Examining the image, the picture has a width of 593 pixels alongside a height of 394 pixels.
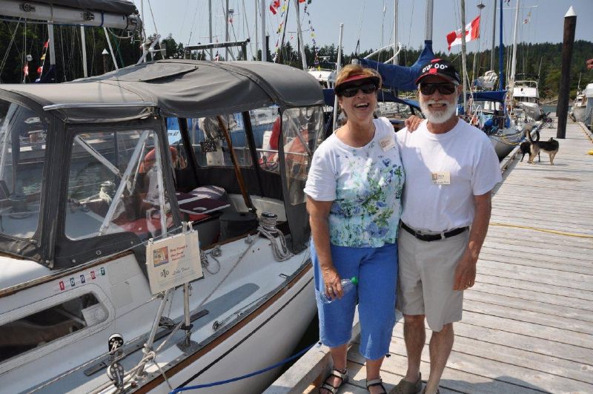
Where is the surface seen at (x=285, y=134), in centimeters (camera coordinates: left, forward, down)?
(10, 425, -57)

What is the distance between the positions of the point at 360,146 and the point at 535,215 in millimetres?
5777

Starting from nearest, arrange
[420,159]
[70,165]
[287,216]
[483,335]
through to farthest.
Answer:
[420,159] → [70,165] → [483,335] → [287,216]

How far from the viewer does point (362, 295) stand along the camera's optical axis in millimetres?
2430

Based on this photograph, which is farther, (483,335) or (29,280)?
(483,335)

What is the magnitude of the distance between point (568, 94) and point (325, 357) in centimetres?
1668

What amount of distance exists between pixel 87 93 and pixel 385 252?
2028 millimetres

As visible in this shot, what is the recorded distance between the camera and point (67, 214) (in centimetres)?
269

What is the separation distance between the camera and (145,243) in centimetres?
297

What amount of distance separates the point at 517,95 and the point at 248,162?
32871 millimetres

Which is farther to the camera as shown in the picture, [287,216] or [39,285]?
[287,216]

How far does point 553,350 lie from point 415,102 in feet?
41.5

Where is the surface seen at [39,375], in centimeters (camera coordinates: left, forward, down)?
(135, 245, 93)

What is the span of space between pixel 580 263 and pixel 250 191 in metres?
3.64

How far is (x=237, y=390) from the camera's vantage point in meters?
3.22

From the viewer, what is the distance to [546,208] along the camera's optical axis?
24.6ft

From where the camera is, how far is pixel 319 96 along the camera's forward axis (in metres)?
4.68

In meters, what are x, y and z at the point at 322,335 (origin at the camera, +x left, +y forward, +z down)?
(-0.15, 2.62, 0.78)

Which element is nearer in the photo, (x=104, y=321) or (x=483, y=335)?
(x=104, y=321)

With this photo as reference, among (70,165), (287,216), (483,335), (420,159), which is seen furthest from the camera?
(287,216)

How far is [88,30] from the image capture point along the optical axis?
28.1 meters

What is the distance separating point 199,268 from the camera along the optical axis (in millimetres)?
2582

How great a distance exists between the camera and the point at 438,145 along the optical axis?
2254mm
